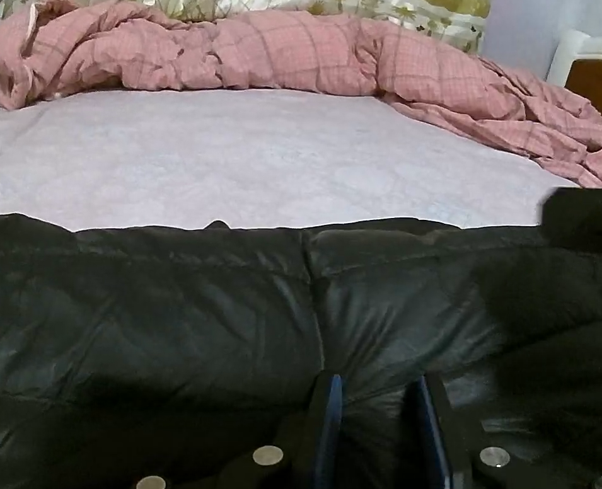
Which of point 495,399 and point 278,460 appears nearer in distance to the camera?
point 278,460

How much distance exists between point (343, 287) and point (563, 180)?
69.8cm

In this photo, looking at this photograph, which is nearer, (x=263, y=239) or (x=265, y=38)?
(x=263, y=239)

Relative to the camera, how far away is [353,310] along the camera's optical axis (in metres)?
0.13

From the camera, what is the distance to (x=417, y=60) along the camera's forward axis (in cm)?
79.3

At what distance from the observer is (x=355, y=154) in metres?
0.50

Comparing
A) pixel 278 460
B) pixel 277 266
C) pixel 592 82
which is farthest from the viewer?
pixel 592 82

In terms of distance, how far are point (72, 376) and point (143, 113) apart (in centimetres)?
56.9

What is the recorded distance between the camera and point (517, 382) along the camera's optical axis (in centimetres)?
11.5

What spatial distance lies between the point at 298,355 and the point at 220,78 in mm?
747

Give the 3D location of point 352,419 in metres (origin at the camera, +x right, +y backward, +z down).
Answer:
(0.014, -0.105, 0.052)

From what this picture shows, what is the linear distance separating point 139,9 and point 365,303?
92.6 centimetres

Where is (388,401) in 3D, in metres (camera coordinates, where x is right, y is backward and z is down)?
(0.026, -0.111, 0.049)

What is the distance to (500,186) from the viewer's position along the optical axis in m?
0.50

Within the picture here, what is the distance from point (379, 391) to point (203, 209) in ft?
0.81

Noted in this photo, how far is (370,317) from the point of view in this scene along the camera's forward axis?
12.9 cm

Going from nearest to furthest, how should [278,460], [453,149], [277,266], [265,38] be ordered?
[278,460] < [277,266] < [453,149] < [265,38]

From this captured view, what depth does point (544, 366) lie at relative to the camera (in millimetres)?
117

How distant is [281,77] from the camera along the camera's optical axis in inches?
30.82

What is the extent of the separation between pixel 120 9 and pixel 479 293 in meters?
0.92

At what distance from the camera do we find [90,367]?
9.1 centimetres

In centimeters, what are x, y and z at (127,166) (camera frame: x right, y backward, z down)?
(-18.8, -38.1, -8.5)

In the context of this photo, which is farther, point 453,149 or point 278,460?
point 453,149
